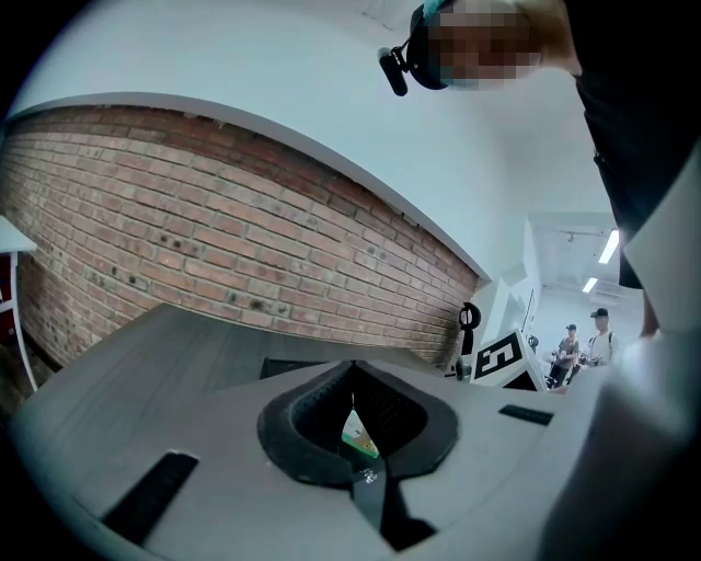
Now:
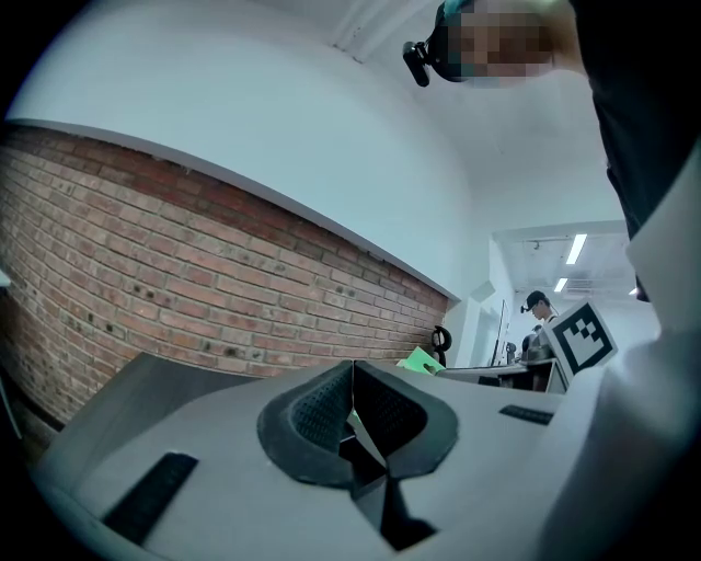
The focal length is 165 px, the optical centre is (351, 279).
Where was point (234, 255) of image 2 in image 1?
[266, 206]
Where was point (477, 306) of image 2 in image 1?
[506, 290]
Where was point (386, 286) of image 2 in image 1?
[418, 253]
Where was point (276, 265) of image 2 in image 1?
[308, 218]
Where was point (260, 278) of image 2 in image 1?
[291, 230]
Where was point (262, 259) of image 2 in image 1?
[294, 211]
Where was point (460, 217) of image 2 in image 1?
[496, 193]
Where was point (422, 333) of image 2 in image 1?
[449, 310]
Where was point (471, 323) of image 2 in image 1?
[499, 307]
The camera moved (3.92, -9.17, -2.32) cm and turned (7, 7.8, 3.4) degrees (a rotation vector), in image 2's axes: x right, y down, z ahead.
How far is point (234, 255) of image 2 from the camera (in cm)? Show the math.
In image 1: (266, 206)
Lens distortion: too large to triangulate
Depth by eye ≈ 52.5 cm
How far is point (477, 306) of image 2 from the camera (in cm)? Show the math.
In image 1: (506, 290)
Lens distortion: too large to triangulate
Depth by eye ≈ 141.6 cm
